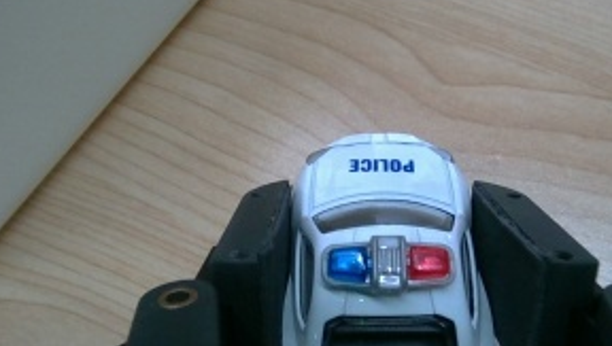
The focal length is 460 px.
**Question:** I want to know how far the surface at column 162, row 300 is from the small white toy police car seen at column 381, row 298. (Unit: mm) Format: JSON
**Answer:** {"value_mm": 37}

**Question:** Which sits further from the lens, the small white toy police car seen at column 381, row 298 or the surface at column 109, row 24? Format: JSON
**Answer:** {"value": "surface at column 109, row 24"}

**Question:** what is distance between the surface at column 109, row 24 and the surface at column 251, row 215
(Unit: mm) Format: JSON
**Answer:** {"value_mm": 85}

